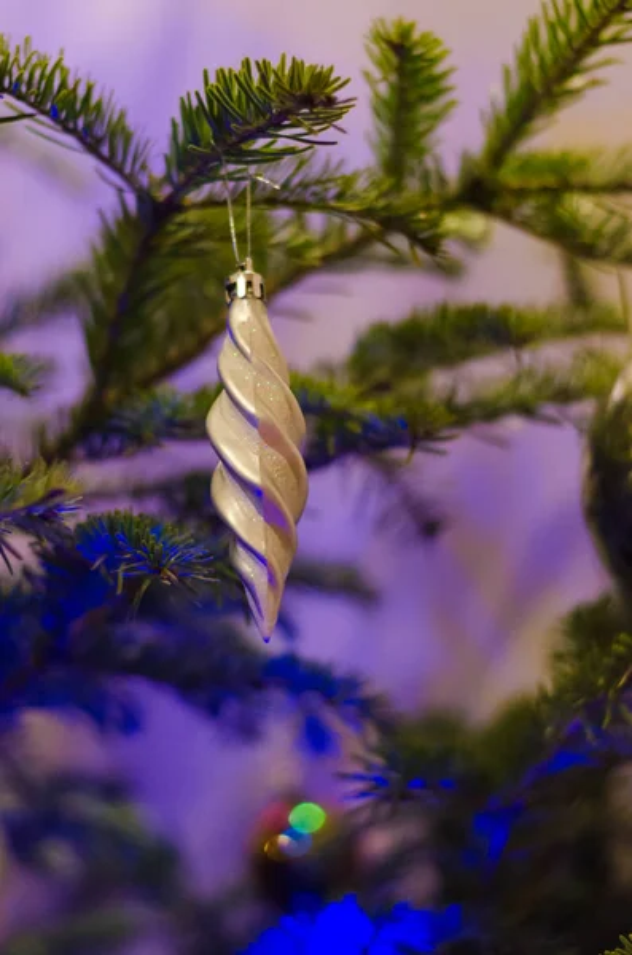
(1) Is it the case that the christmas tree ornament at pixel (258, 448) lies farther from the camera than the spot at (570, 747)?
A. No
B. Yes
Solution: A
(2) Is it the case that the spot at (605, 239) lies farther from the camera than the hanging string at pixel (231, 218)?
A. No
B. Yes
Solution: B
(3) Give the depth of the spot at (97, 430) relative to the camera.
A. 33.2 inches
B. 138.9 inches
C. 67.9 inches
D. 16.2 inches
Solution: D
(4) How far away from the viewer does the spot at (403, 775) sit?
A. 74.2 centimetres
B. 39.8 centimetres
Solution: B
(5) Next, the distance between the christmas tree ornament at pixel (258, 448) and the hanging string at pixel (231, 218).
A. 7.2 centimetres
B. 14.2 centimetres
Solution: A
